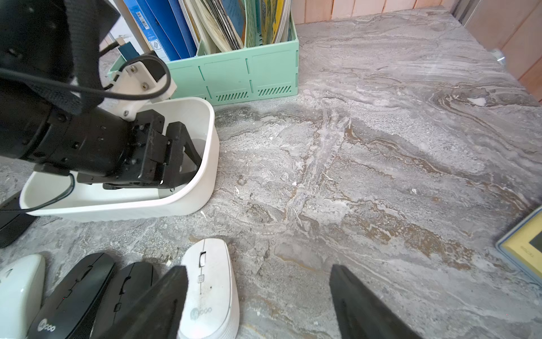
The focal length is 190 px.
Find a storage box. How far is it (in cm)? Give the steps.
Location: (251, 73)
Opposite edges: (192, 57), (298, 44)
Apparent size = √((298 − 192)² + (57 − 44)²) = 107 px
Actual size ≈ 16.9 cm
Depth = focal length × actual size / apparent size = 190 × 16.9 / 107 = 30.0 cm
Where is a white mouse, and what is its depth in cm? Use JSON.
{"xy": [209, 320], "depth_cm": 16.9}
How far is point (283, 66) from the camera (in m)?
0.315
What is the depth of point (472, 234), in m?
0.201
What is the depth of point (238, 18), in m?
0.362
